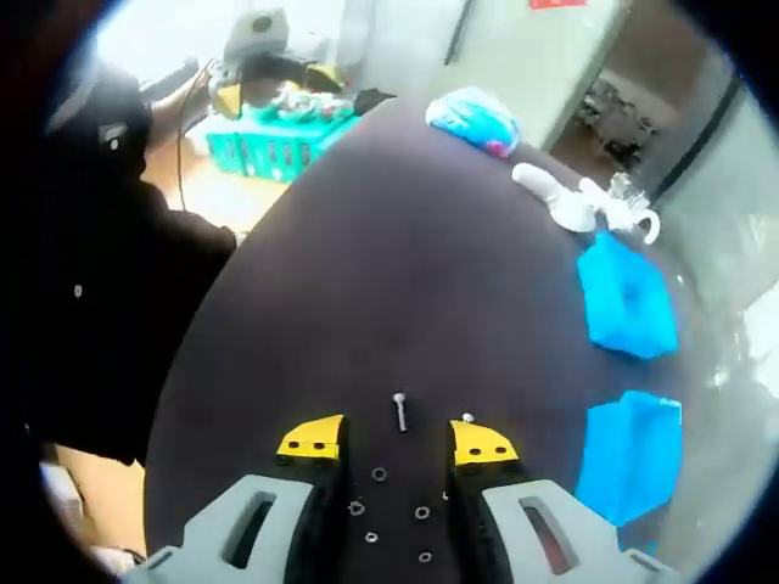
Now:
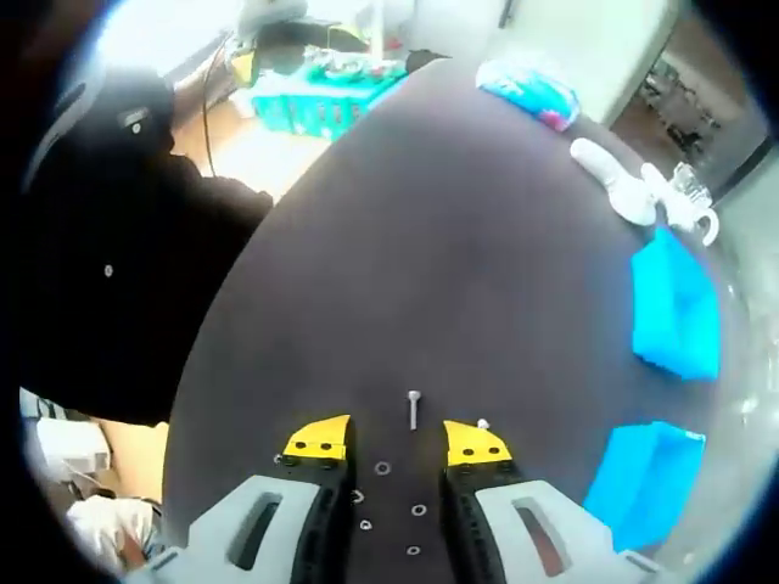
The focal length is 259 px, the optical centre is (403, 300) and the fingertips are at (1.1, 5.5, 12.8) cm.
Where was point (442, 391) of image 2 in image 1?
[425, 390]
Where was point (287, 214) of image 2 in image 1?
[262, 239]
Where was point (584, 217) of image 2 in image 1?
[530, 230]
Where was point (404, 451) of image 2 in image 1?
[397, 453]
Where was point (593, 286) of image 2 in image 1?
[545, 288]
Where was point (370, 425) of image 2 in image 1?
[358, 427]
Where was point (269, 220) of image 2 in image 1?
[245, 245]
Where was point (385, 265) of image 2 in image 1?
[357, 282]
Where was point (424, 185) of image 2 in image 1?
[385, 211]
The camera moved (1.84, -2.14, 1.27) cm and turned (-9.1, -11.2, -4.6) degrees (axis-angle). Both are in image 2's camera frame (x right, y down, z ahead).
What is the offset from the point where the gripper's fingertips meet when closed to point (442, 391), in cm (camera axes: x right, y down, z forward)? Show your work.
Same point in image 1: (425, 390)
Lens distortion: small
Without the rotation = (425, 390) rotated by (9.1, 11.2, 4.6) degrees = (470, 352)
Disparity in y = 352 - 391 = -39 px
Pixels from centre = 352 - 300 = 52 px
Depth = (focal length * move down - pixels from centre * move ahead) / disparity = (259 * (-2.14) - 52 * 1.27) / (-39) = (-554.26 - 66.04) / (-39) = -620.3 / (-39) = 15.9 cm
Right of the camera: about 2.5 cm
Down from the camera: about 5.9 cm
From the fingertips = (right, down, depth) - fingertips = (2.5, 5.9, 15.9) - (1.1, 5.5, 12.8) = (1.4, 0.4, 3.1) cm
Between the fingers? no
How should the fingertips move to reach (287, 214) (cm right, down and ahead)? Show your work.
Same point in image 1: (262, 239)
Lens distortion: too large to triangulate
Estimated depth: about 18.7 cm
Right of the camera: about -9.5 cm
Down from the camera: about -7.0 cm
From the fingertips = (right, down, depth) - fingertips = (-9.5, -7.0, 18.7) - (1.1, 5.5, 12.8) = (-10.6, -12.5, 5.9) cm
Between the fingers? no
